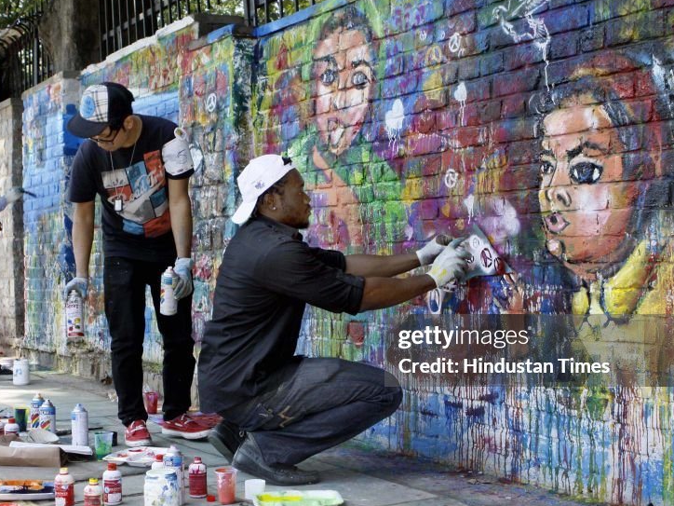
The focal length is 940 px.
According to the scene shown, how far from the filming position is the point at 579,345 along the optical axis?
4.15 m

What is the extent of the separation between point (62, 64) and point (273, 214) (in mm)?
6093

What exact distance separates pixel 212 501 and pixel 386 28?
2666mm

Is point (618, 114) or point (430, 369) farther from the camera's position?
point (430, 369)

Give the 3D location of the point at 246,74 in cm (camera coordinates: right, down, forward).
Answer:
(-62, -121, 637)

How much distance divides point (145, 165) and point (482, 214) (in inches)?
83.7

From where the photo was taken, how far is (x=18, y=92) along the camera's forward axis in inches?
447

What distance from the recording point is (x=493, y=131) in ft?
14.9

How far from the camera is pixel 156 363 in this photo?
771 cm

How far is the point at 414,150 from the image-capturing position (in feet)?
16.5

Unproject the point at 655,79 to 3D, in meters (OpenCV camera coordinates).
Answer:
(1.27, -0.69, 3.83)

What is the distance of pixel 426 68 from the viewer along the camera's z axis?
493 centimetres

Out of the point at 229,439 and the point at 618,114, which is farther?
the point at 229,439

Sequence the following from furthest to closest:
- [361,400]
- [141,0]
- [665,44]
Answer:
[141,0] → [361,400] → [665,44]

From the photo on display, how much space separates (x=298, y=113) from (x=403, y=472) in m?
2.36

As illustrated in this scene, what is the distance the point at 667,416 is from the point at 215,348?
6.86 ft

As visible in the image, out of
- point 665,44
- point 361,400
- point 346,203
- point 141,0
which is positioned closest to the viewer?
point 665,44

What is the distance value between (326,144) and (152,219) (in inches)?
44.7

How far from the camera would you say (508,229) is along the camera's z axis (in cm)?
449

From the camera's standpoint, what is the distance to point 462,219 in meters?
4.73

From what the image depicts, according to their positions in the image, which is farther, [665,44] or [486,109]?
[486,109]

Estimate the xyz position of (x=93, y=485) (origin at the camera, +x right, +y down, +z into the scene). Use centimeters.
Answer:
(-100, 96, 385)

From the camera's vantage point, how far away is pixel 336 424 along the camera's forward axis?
4.51 meters
